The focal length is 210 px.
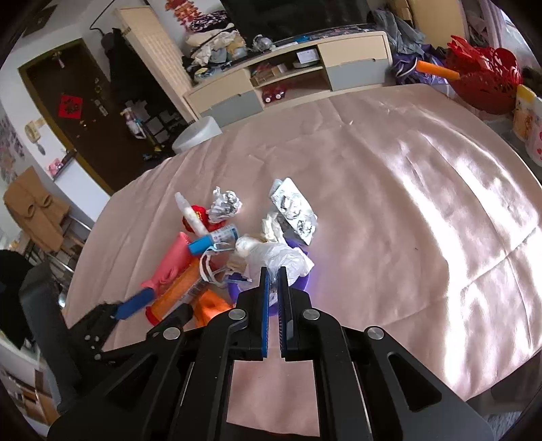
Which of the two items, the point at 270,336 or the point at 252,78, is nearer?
the point at 270,336

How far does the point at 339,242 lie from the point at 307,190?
0.08m

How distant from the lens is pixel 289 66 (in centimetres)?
119.9

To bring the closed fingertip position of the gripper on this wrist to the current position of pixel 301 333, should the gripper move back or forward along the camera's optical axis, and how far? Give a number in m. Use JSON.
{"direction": "back", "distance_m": 0.058}

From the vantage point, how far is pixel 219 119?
140.0cm

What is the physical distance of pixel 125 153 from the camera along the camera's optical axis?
181.2cm

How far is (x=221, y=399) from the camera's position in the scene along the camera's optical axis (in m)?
0.04

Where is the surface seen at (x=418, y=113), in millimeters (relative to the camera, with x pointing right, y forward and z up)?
(243, 244, 179)

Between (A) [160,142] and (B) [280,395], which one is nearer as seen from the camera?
(B) [280,395]

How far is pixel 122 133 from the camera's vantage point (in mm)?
1782

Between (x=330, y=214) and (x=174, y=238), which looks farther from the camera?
(x=174, y=238)

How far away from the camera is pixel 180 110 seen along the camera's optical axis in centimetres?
129.5

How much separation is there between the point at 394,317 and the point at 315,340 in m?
0.10

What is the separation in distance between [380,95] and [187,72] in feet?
5.46

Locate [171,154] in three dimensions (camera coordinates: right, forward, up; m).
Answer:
(-0.938, 1.740, 0.651)

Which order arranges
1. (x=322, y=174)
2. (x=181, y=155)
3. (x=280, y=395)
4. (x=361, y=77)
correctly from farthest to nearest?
(x=361, y=77) > (x=181, y=155) > (x=322, y=174) > (x=280, y=395)

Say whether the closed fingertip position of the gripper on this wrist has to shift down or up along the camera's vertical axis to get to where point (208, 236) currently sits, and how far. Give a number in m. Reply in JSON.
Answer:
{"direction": "up", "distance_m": 0.022}

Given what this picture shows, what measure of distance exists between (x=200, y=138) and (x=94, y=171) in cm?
117.1

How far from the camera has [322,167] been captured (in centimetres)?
25.4

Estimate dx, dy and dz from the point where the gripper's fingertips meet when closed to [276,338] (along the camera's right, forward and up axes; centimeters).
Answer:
(0.4, 2.4, -5.9)

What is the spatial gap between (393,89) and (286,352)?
497 millimetres

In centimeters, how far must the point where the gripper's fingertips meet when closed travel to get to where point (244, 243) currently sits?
5.7

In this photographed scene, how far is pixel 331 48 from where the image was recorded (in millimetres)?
922

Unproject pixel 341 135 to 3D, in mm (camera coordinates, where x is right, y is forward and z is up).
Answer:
(107, 283, 133)

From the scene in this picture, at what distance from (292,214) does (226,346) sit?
130 mm

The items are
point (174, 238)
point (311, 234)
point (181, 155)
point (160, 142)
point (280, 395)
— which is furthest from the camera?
point (160, 142)

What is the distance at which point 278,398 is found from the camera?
11.8cm
